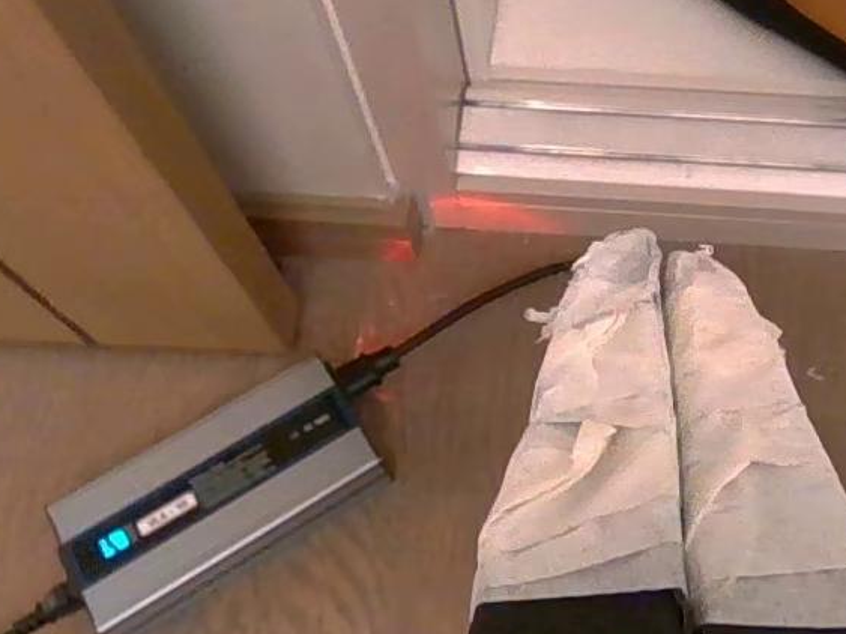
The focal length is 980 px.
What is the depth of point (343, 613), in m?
0.680
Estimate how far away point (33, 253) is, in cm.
60.7
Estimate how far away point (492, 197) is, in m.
0.771
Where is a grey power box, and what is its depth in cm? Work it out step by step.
Location: (272, 460)
Opposite edges: (69, 581), (353, 412)
Size in pixels = √((353 − 69)² + (581 − 412)²) = 330 px
Physical size ≈ 21.3 cm
Depth = focal length × physical size / size in pixels = 980 × 21.3 / 330 = 63.3 cm
